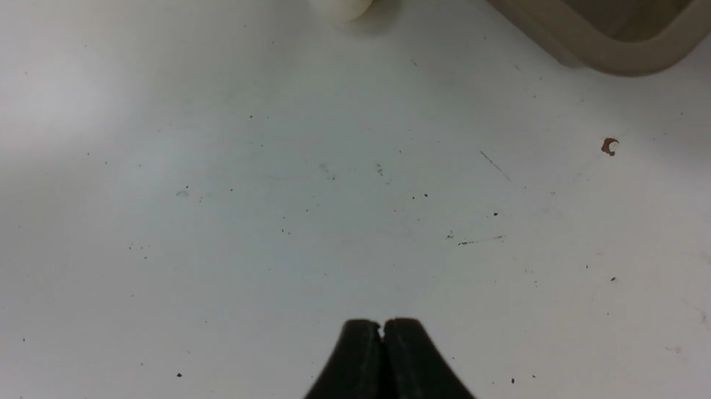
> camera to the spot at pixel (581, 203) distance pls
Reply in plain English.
It's roughly 362 mm from the lens.
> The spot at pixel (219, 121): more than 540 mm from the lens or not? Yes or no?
no
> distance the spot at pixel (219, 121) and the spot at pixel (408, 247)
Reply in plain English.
130 mm or so.
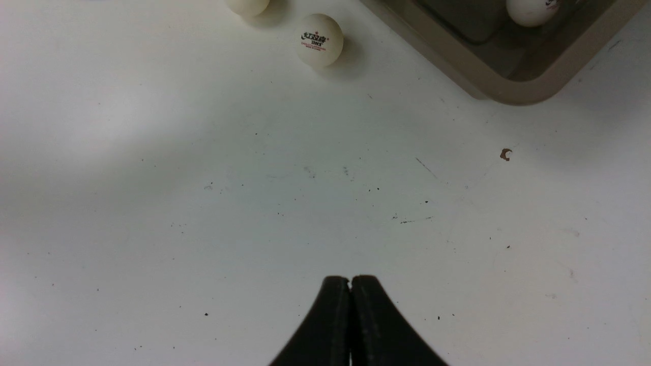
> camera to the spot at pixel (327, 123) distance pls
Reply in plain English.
It's roughly 378 mm from the lens.
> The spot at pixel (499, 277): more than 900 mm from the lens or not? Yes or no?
no
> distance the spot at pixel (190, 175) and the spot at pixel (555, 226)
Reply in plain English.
291 mm or so.
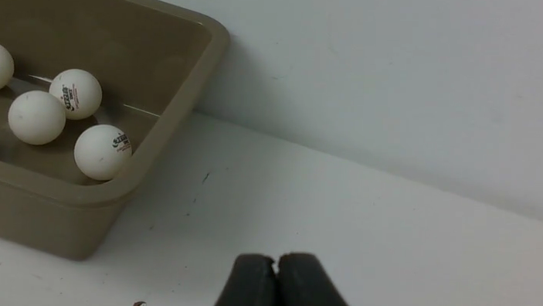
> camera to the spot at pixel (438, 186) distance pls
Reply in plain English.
It's roughly 592 mm from the lens.
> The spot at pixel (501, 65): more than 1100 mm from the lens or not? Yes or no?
no
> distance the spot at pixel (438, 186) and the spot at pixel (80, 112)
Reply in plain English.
298 mm or so.
